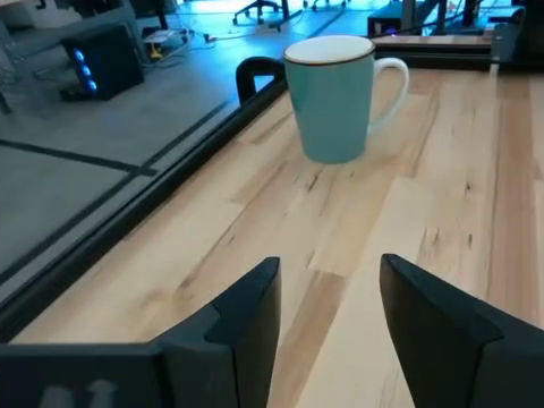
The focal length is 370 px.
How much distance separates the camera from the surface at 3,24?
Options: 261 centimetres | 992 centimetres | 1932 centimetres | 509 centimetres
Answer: 261 centimetres
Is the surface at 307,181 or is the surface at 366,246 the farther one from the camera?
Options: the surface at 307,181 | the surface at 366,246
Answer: the surface at 307,181
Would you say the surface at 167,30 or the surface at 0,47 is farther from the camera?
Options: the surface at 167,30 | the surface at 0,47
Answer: the surface at 167,30
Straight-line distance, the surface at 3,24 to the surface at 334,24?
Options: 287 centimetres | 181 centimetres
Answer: 287 centimetres
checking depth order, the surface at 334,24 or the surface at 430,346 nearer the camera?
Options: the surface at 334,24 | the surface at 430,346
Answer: the surface at 430,346
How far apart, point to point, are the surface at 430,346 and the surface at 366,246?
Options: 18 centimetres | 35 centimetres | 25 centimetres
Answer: 25 centimetres
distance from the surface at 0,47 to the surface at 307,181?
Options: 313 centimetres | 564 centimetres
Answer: 313 centimetres
